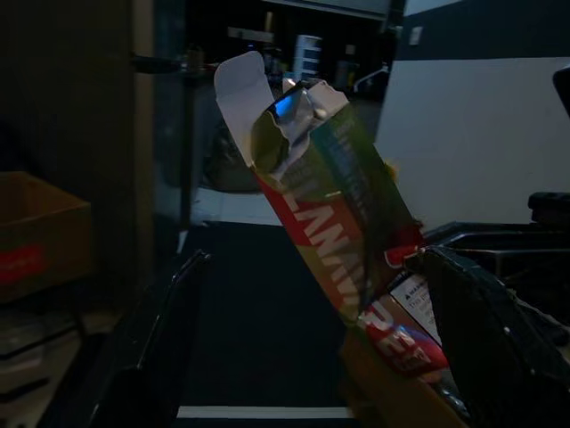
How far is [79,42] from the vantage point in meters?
0.89

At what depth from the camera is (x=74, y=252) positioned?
854 mm

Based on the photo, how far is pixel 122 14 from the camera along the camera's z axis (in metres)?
0.89

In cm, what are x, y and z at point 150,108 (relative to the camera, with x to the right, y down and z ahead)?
(-36.9, -27.8, 96.8)

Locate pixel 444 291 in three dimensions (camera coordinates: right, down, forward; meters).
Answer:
(0.041, 0.020, 0.094)

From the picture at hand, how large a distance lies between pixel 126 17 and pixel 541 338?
3.501 feet

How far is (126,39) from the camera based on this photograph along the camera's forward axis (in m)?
0.91

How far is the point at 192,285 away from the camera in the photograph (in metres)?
0.09

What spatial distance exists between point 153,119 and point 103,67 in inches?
6.58

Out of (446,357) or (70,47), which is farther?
(70,47)

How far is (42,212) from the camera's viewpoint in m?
0.85

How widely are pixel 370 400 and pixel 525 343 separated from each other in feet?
2.75

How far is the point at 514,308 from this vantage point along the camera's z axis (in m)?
0.07

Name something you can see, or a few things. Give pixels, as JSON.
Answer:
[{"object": "carton", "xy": [338, 224]}]

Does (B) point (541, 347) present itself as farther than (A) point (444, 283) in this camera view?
No

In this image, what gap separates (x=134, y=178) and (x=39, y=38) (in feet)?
1.29

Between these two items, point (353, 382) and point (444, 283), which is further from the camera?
point (353, 382)

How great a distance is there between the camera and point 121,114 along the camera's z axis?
3.098 feet
